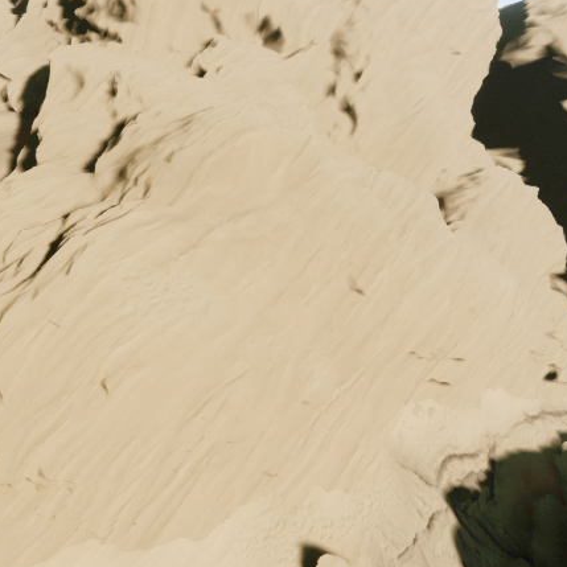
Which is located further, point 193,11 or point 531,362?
point 531,362

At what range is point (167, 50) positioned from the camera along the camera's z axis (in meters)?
33.4

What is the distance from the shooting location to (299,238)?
2420 cm

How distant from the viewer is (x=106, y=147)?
24396 mm

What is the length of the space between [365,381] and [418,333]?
5181 mm

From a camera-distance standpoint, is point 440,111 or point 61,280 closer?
point 61,280

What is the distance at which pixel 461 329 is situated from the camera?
32232mm

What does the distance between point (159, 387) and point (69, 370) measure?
10.8 feet

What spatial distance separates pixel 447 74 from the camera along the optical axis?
42.1m

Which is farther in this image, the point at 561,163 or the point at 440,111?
the point at 561,163

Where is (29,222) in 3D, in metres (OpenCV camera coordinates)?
(-12.07, -2.94, 19.40)

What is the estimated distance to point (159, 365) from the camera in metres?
16.2

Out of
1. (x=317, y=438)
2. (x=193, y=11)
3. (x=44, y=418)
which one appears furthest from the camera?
(x=193, y=11)

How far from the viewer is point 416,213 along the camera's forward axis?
98.0 feet

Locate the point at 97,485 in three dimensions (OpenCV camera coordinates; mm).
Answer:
(-6798, 7240, 15933)

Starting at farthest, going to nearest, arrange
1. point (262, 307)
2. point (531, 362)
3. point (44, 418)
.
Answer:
point (531, 362) > point (262, 307) > point (44, 418)

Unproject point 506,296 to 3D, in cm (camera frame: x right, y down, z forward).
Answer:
(1694, 82, 3321)

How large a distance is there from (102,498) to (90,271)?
896 centimetres

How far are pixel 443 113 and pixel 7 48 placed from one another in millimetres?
40383

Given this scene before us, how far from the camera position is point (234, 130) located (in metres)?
20.5

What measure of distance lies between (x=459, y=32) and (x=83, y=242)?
138 feet

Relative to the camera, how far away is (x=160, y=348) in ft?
53.4

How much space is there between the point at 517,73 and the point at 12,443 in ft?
172
